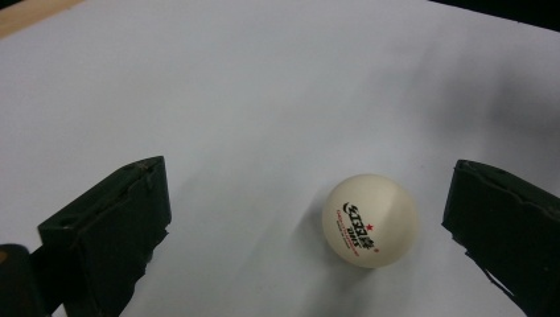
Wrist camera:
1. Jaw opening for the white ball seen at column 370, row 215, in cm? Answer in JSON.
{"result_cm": 3.6}
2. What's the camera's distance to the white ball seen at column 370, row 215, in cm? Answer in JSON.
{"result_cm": 10.8}
